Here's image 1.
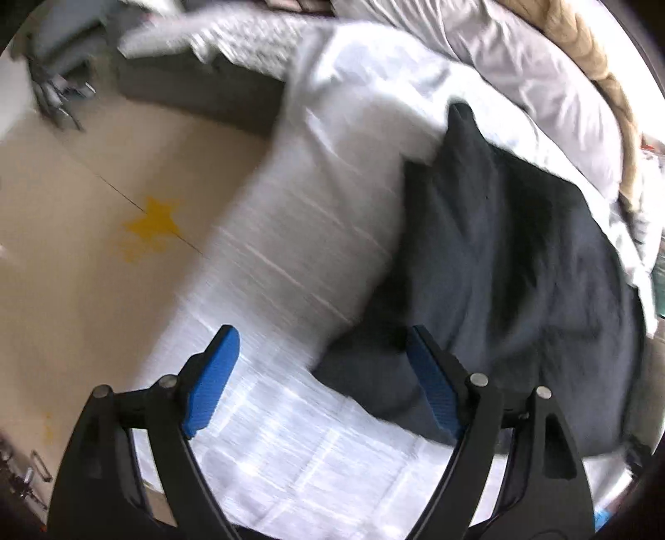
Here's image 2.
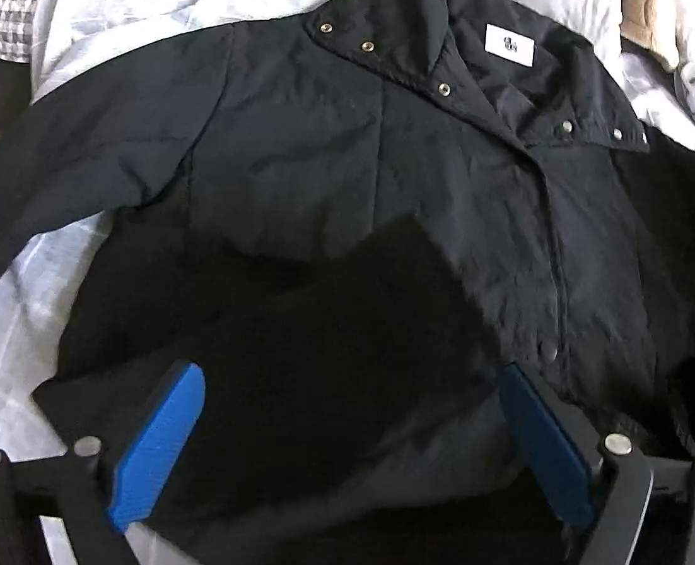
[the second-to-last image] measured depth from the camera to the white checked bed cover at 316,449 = 129 mm.
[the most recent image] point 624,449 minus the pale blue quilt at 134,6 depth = -222 mm.
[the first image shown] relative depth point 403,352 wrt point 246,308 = -40 mm.
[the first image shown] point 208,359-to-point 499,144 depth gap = 208 mm.
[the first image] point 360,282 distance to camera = 176 mm.
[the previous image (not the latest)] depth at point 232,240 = 176 mm.
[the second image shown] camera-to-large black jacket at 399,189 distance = 258 mm.
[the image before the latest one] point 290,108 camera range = 385 mm.
